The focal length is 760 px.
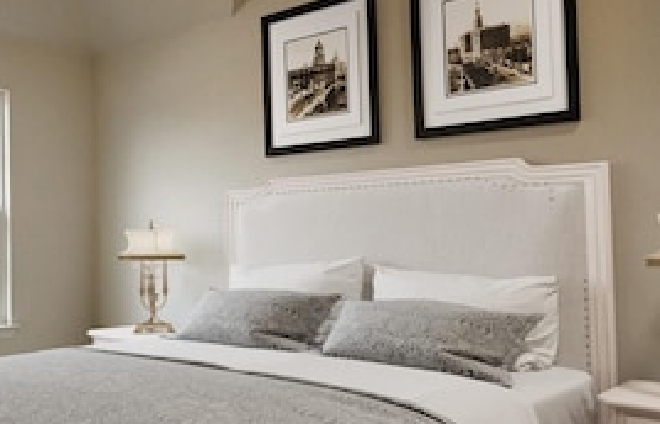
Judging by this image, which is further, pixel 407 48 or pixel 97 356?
pixel 407 48

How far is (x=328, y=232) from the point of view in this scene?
383cm

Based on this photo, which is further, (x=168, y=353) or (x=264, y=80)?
(x=264, y=80)

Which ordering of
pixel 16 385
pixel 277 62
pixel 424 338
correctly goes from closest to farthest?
pixel 16 385
pixel 424 338
pixel 277 62

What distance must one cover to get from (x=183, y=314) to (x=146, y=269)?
0.35 meters

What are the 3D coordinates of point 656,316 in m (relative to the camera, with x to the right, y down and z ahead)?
(1.17, 0.39, 3.18)

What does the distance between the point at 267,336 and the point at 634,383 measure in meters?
1.31

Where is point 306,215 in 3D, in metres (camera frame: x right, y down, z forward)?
(-0.13, 0.02, 3.91)

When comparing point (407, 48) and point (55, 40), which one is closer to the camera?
point (407, 48)

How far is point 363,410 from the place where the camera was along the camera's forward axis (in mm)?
2093

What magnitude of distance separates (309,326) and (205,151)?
63.8 inches

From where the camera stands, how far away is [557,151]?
11.2 ft

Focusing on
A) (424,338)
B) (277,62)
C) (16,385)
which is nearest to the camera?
(16,385)

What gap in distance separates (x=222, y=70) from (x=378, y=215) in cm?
137

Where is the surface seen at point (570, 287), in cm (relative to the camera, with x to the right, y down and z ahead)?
(89, 30, 325)

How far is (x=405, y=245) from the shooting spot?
3.60 meters

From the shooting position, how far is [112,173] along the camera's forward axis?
495 centimetres

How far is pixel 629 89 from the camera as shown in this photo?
326cm

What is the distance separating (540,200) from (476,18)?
0.85 m

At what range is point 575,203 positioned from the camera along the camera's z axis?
3.27 meters

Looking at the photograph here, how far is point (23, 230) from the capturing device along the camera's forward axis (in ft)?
15.0

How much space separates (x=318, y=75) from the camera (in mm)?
3978

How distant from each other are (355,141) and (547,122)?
884 mm
